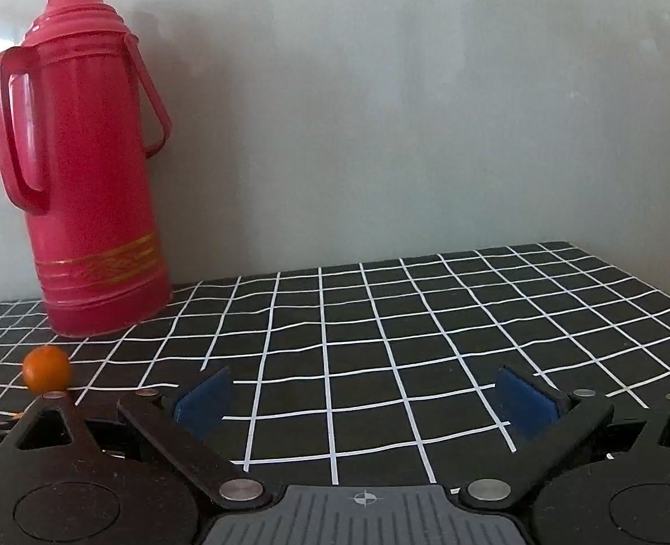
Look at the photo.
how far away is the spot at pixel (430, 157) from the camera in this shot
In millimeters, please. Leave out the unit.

480

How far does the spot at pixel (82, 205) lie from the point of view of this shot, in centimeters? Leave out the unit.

33.4

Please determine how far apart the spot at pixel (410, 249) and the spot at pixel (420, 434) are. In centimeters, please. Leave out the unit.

31.8

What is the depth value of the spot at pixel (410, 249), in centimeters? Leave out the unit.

51.0

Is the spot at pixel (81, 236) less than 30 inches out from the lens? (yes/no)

yes

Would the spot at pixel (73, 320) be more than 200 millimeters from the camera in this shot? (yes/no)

yes

